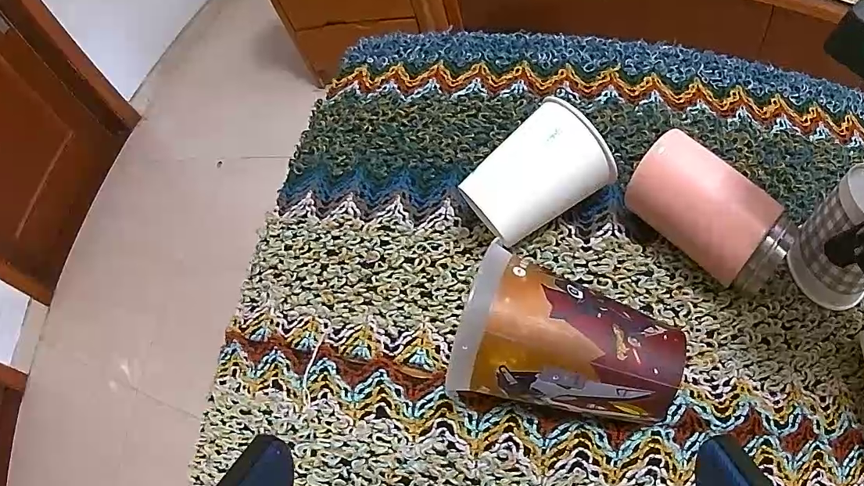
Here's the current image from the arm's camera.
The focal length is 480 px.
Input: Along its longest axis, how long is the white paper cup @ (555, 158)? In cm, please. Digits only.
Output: 8.9
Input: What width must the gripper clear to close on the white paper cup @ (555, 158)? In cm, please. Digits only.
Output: 5.9
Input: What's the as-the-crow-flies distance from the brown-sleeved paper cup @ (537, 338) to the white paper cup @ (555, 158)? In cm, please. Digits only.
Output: 11.6
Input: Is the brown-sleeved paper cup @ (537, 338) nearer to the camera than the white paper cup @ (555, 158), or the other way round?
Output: brown-sleeved paper cup
